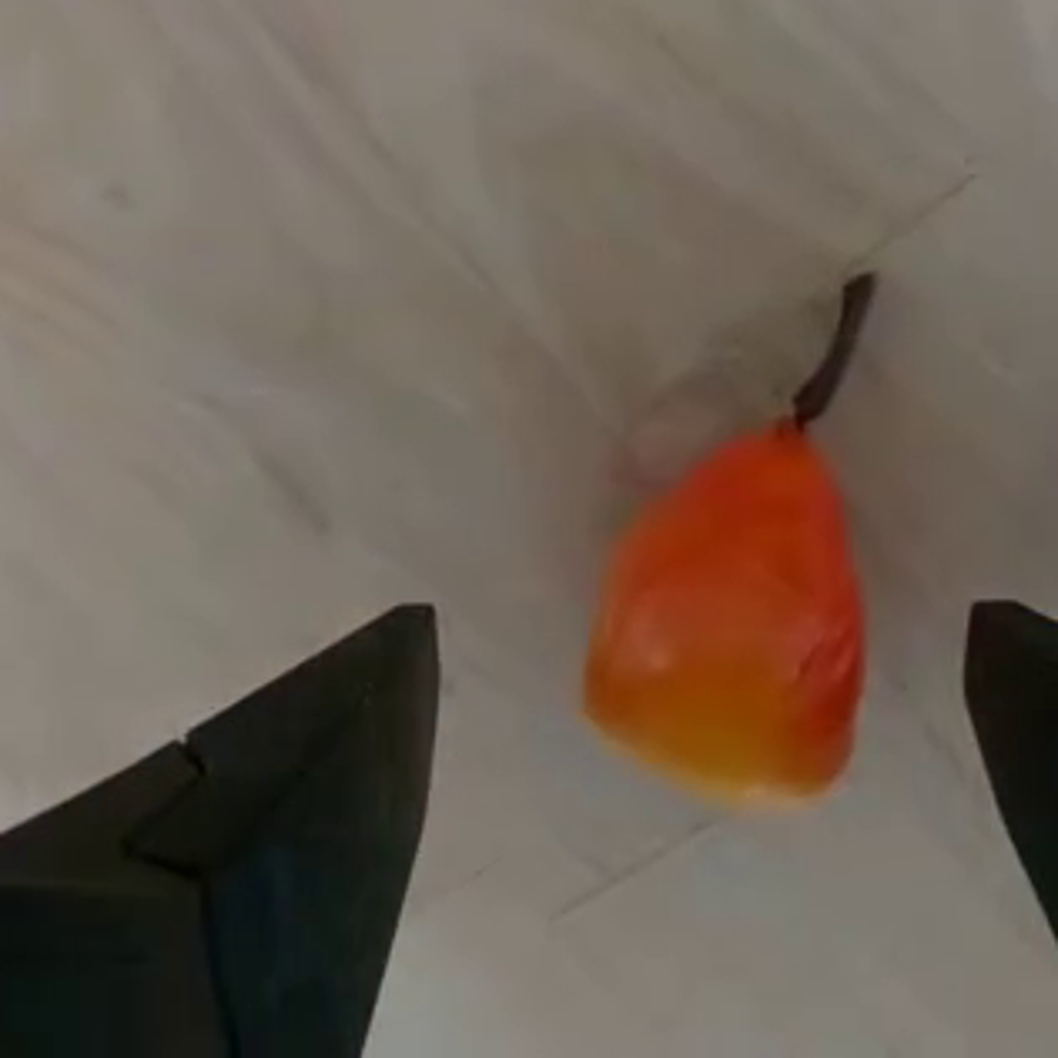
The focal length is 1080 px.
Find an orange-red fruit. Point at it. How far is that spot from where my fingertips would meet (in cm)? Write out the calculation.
Where the fingertips would meet: pixel (699, 643), depth ≈ 10.9 cm
Orange-red fruit: pixel (728, 657), depth ≈ 9.7 cm
Forward = object depth - fingertip depth = 9.7 - 10.9 = -1.2 cm
Right of the fingertips ≈ 0.1 cm
Down from the fingertips ≈ -0.1 cm
Total distance = √(forward² + right² + down²) = √((-1.2)² + 0.1² + (-0.1)²) = 1.2 cm
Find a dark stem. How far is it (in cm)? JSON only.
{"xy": [815, 393], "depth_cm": 11.1}
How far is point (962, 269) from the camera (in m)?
0.105
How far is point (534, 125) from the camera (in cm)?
10.7
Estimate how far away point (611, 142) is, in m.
0.106
